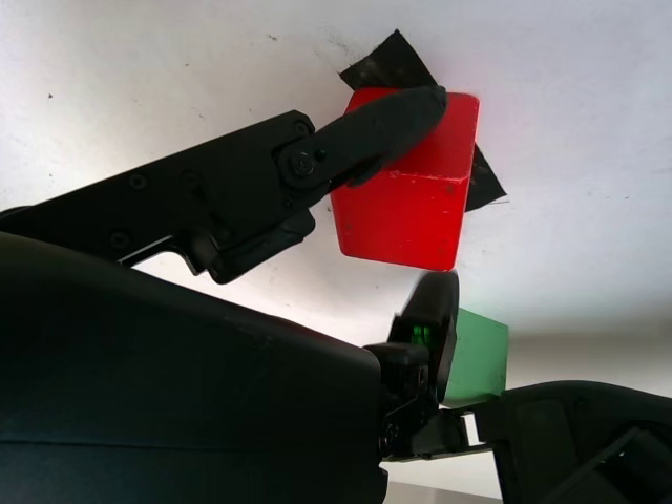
Input: How far from the spot at column 308, row 20 is the spot at column 597, row 314, in cm?
Output: 21.2 centimetres.
Input: How far from the spot at column 609, row 327 is the spot at column 507, row 151, in cm?
Output: 14.0 centimetres.
Input: How far from the spot at column 309, row 44 is the spot at column 465, row 326, in cm?
Output: 18.5 centimetres.
Input: Which lies at the greater depth: the spot at column 308, row 20 or the spot at column 609, row 327?
Output: The spot at column 609, row 327.
Input: i need the depth for the spot at column 309, row 44
Report lengths in cm.
Output: 15.5 centimetres.
